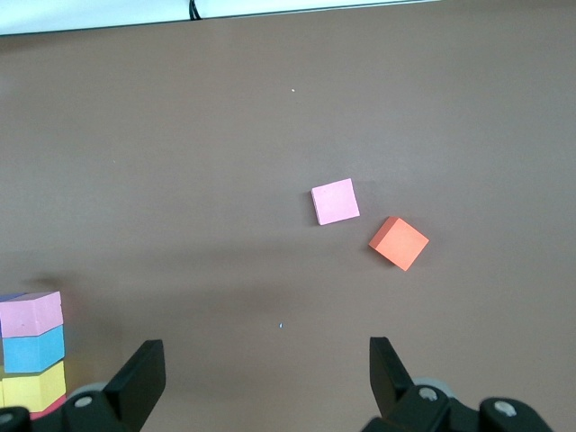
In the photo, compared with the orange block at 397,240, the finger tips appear lower.
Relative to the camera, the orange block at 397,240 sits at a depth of 540 mm.
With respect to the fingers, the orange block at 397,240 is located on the right.
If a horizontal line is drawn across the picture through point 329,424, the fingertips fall above it.
